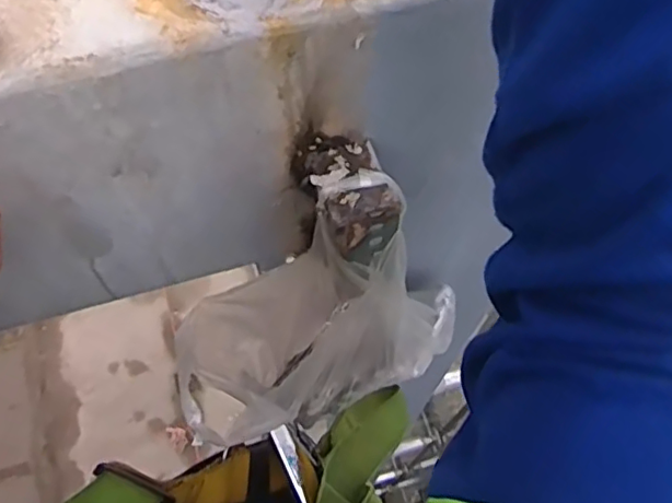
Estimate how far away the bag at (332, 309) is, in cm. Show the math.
Opposite edges: (185, 419), (451, 288)
Actual size ≈ 22.7 cm
Size in the image = √((451 − 185)² + (419 − 288)²) = 297 px
Focal length ≈ 630 px
Distance = focal length × actual size ÷ size in the image = 630 × 22.7 ÷ 297 = 48.2 cm
